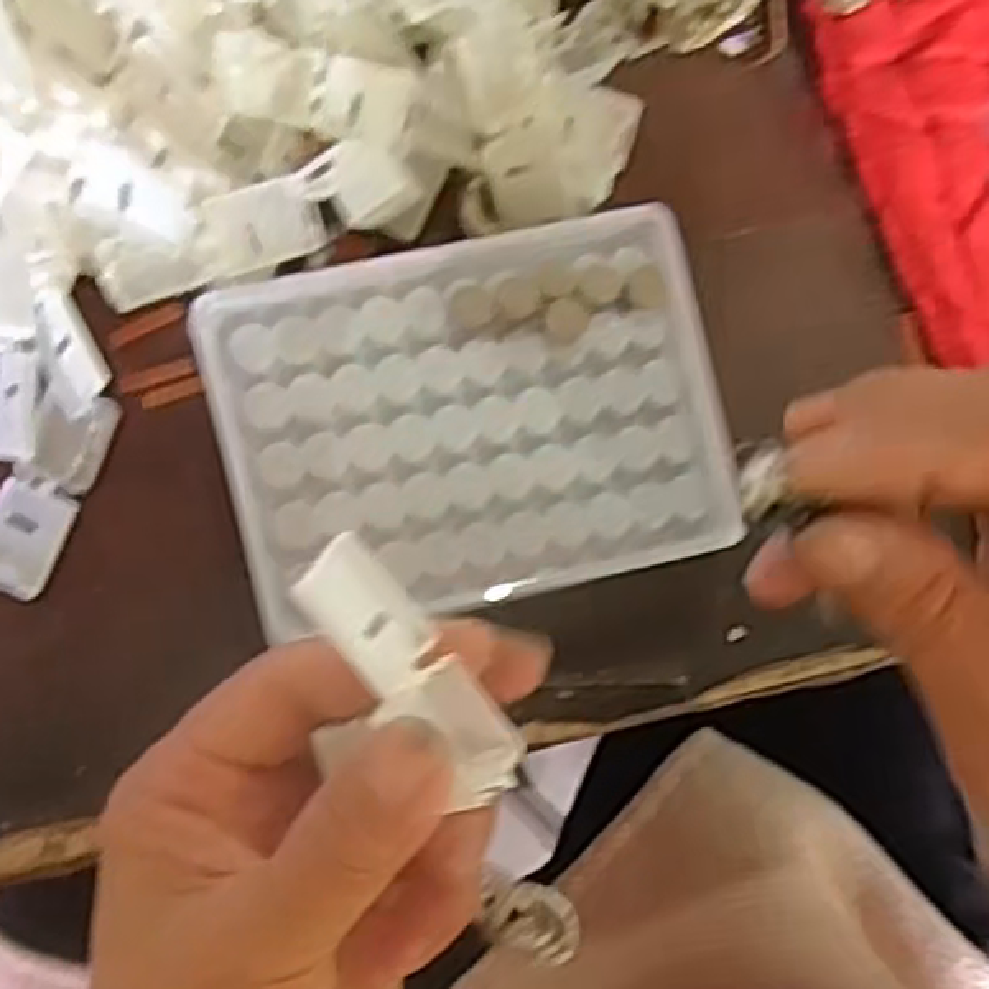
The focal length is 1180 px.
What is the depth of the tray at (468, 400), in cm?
31.1
